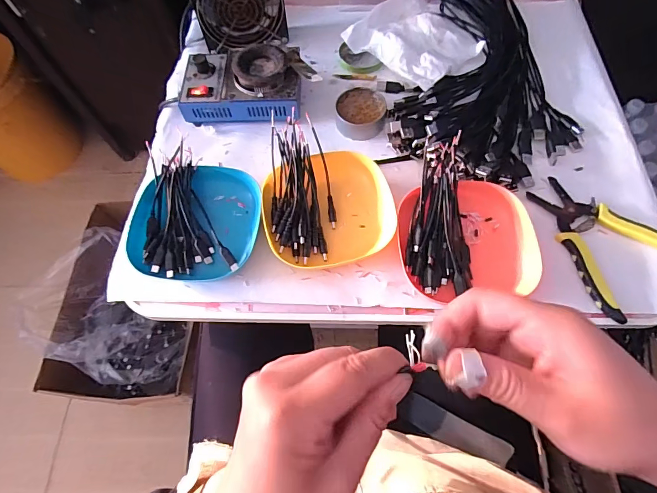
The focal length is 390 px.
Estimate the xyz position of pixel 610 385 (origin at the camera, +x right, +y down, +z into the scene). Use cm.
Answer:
(12.9, 6.3, 17.7)

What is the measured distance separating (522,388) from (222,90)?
1.507ft

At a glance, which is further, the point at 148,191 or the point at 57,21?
the point at 57,21

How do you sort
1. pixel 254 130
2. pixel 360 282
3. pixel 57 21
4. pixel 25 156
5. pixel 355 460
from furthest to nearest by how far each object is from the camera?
pixel 25 156 > pixel 57 21 > pixel 254 130 > pixel 360 282 > pixel 355 460

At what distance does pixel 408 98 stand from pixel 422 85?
0.023m

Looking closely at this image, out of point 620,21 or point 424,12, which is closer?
point 424,12

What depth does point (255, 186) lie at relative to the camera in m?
0.445

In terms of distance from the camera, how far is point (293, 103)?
18.59 inches

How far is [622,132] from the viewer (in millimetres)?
470

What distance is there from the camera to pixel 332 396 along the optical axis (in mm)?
179

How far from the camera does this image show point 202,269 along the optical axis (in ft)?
1.393

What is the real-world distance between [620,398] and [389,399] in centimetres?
10.4

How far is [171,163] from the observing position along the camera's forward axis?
0.447 metres

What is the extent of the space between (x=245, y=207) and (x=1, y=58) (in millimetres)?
1104

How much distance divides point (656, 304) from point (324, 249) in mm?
340

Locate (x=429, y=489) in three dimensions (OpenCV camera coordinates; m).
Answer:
(0.070, 0.168, 0.267)

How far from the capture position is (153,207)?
435 millimetres

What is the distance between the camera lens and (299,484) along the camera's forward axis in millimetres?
175

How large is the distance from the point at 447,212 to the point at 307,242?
15.2 centimetres

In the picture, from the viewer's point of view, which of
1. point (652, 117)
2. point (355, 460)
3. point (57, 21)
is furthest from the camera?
point (652, 117)

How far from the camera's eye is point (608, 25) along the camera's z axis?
2.626 ft

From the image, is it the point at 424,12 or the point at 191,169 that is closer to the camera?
the point at 191,169

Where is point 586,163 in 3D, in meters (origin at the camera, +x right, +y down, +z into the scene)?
(0.308, -0.099, 0.462)
